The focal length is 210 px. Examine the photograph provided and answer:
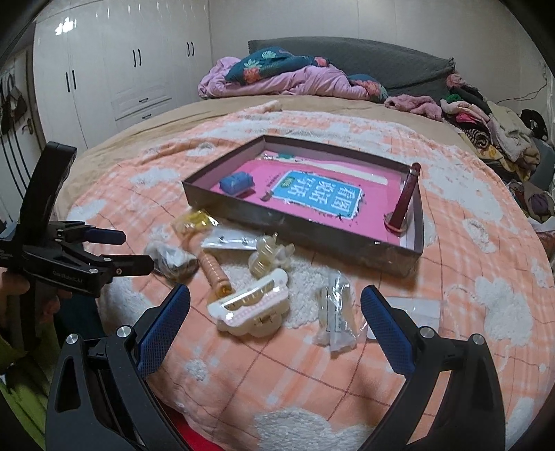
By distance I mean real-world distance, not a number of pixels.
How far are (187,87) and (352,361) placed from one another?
297.6 cm

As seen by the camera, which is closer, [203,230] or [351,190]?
[203,230]

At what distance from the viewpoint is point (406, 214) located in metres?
0.262

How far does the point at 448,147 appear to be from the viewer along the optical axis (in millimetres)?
535

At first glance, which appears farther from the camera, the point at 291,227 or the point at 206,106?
the point at 206,106

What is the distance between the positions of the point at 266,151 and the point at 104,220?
352 mm

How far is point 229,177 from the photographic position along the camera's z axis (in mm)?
298

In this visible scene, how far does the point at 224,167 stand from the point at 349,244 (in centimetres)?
24.5

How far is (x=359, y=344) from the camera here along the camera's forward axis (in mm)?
151

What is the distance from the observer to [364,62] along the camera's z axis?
1.431 meters

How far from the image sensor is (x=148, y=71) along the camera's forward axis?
155.1cm

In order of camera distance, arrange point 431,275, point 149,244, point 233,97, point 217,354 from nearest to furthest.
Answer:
point 217,354 → point 431,275 → point 149,244 → point 233,97

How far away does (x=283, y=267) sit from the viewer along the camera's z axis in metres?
0.204

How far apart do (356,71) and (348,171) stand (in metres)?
1.865

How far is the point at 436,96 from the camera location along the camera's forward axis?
1.238m

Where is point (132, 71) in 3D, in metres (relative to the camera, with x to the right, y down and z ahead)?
(-1.501, -1.623, 1.383)

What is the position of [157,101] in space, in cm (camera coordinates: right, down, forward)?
(-136.9, -143.2, 185.5)

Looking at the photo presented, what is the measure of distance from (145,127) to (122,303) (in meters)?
1.073

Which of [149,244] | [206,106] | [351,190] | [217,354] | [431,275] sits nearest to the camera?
[217,354]

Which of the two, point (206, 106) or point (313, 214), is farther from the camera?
point (206, 106)

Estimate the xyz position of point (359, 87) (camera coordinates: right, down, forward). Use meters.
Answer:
(0.592, -0.999, 1.218)

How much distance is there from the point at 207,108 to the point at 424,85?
1.824m

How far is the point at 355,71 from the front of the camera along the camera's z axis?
1511mm
